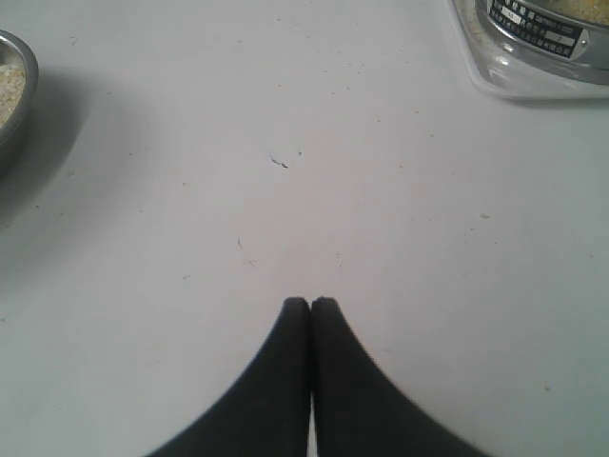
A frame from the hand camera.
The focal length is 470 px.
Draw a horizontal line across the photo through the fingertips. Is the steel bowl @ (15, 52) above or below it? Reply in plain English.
The steel bowl @ (15, 52) appears above the fingertips in the photo.
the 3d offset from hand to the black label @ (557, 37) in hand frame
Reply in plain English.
Roughly 18.3 centimetres to the right, 6.7 centimetres up and 26.5 centimetres forward.
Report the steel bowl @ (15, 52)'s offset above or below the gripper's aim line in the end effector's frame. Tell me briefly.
5.6 centimetres up relative to the gripper axis.
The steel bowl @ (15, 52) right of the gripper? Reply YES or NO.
NO
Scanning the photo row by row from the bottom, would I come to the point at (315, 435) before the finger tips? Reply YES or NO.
YES.
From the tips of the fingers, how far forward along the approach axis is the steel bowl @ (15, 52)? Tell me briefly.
27.3 centimetres from the fingertips.
